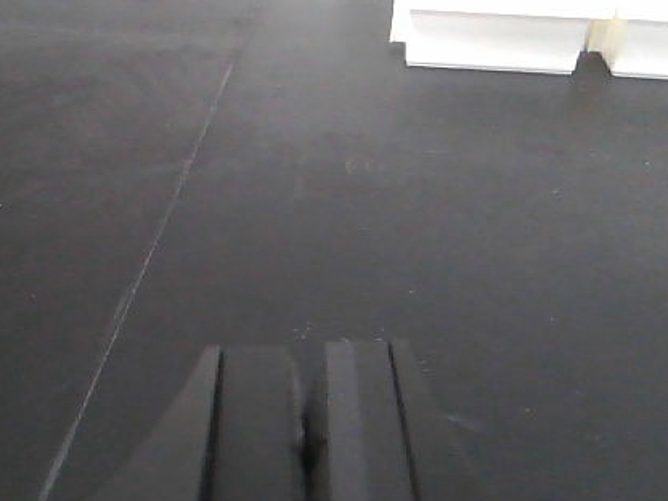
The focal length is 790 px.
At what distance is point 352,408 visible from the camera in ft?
0.316

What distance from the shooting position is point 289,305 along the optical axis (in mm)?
365

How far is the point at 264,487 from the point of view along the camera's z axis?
8.5 cm

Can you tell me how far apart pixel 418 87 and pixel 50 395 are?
1.178 feet

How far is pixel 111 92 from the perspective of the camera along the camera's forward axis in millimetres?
547

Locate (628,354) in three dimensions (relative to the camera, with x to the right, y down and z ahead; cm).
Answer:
(12.7, 4.4, 35.4)

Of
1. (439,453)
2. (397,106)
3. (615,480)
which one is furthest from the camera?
(397,106)

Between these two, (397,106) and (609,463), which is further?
(397,106)

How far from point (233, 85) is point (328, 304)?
0.253 meters

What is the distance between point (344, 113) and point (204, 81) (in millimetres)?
112

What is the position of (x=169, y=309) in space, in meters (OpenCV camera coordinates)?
(-0.074, 0.026, 0.359)

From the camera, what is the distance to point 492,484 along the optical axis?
0.280m

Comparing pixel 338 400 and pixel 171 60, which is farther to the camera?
pixel 171 60

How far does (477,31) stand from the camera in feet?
1.912

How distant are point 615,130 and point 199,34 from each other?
0.332 metres

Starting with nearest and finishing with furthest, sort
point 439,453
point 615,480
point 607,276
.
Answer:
point 439,453 < point 615,480 < point 607,276

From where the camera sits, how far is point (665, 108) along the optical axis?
56.2 cm

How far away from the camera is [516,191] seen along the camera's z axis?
458mm

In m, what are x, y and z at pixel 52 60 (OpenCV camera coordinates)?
(-0.213, -0.144, 0.589)

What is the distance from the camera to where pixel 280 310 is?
36.2cm

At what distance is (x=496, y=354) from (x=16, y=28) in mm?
490

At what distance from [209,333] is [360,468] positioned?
267mm

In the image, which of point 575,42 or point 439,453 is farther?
point 575,42
